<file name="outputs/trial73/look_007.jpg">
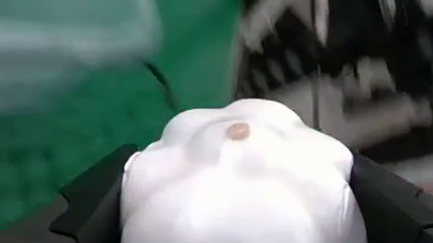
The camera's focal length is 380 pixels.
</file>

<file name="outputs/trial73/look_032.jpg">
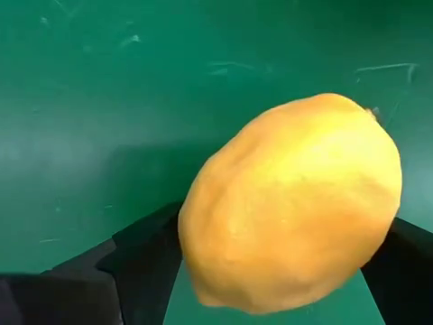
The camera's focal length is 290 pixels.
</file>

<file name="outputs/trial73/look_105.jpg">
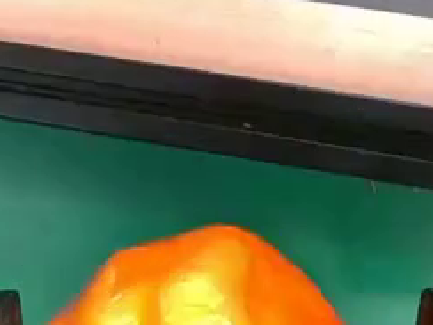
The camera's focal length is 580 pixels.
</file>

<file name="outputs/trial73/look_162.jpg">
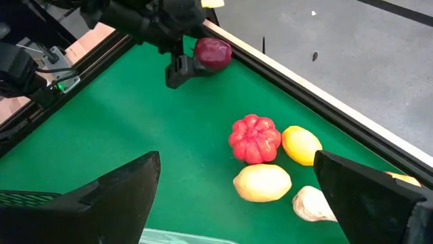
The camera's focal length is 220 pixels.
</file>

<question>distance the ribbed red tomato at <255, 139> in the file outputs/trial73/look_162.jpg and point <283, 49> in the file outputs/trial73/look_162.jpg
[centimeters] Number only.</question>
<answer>135.7</answer>
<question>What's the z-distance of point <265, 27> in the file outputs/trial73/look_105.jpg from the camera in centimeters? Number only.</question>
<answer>16.1</answer>
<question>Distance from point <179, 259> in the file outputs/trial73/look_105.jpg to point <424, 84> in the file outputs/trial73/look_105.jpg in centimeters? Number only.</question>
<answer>8.0</answer>
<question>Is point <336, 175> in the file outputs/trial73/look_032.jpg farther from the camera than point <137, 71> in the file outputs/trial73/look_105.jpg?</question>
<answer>No</answer>
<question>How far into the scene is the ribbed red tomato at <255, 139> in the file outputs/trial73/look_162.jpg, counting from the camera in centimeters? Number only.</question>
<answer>32.9</answer>
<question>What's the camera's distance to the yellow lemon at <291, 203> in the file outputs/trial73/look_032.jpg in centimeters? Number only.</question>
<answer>6.8</answer>
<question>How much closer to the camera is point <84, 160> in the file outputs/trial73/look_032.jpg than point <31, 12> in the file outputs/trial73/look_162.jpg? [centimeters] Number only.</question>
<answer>58.9</answer>
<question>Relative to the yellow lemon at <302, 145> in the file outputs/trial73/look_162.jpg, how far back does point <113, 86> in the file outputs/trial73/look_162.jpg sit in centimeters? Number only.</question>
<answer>20.8</answer>
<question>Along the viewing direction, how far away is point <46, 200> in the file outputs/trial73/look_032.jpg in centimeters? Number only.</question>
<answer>11.6</answer>
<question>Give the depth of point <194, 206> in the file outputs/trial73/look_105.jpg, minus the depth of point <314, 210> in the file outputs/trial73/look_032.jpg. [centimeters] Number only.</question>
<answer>10.1</answer>
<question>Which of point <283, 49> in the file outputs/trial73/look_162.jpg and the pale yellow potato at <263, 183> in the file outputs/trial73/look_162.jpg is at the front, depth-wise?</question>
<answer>pale yellow potato at <263, 183> in the file outputs/trial73/look_162.jpg</answer>
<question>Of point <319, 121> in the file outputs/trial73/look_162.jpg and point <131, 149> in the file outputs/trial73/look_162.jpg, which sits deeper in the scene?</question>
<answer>point <131, 149> in the file outputs/trial73/look_162.jpg</answer>
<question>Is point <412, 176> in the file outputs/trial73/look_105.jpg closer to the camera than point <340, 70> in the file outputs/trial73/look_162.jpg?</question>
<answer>Yes</answer>
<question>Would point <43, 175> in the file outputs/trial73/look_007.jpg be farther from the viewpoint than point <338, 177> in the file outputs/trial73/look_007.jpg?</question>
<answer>Yes</answer>
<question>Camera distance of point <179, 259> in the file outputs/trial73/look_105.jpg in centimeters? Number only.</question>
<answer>12.3</answer>
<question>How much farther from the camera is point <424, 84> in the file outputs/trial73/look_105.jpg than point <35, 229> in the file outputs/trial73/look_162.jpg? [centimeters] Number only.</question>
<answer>11.3</answer>
